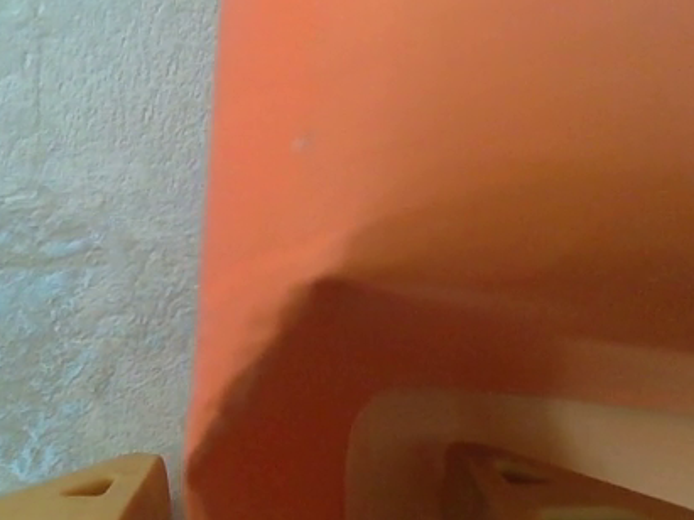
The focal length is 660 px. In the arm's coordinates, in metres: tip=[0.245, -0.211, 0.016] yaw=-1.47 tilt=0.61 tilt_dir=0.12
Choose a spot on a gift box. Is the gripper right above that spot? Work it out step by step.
Gift box: at (395, 515)
Where the gripper would land: (301, 477)
Offset right in the picture ≈ 0.015 m
Offset up in the picture ≈ -0.005 m
Picture right, in the arm's axes = (cos(yaw), sin(yaw)) = (cos(-1.47), sin(-1.47)) = (0.101, -0.995)
Picture up, in the arm's axes = (-sin(yaw), cos(yaw)) = (0.995, 0.101)
Move = offset right × picture right + offset up × picture up = 0.015 × (0.101, -0.995) + (-0.005) × (0.995, 0.101) = (-0.003, -0.015) m
Target = tip + move = (0.245, -0.211) + (-0.003, -0.015) = (0.242, -0.226) m
Length of the move = √((-0.003)² + (-0.015)²) = 0.015 m
Lined up (within 0.02 m)? 0.015 < 0.02, so yes
